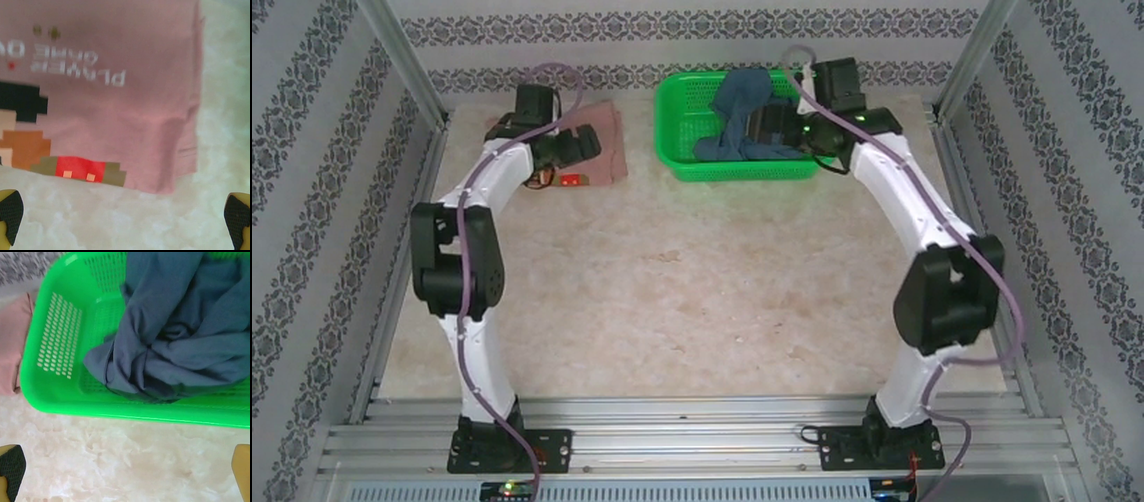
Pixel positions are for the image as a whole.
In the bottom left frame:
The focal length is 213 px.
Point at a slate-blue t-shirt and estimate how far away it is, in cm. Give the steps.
Position in the image: (186, 335)
Edges: (162, 399), (218, 259)
Apparent size = √((218 − 162)² + (399 − 259)²) = 151 px
Actual size ≈ 20.5 cm
Depth = focal length × actual size / apparent size = 213 × 20.5 / 151 = 28.9 cm
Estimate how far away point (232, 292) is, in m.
0.250
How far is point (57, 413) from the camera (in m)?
0.268
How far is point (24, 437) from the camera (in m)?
0.394
